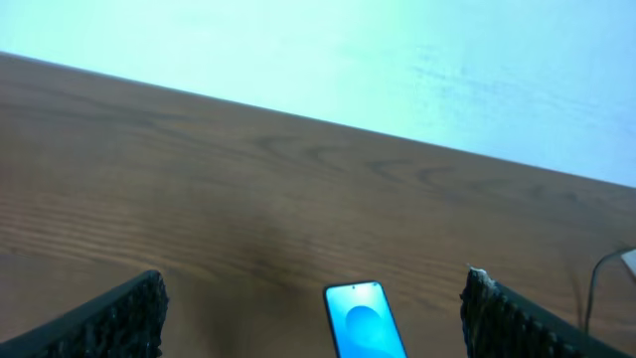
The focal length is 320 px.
What 3D move, in the hand's own frame, puts the fingertips on the phone seen at 365,333 (cm)?
Right: 4.9 centimetres, then down: 23.4 centimetres, then forward: 17.1 centimetres.
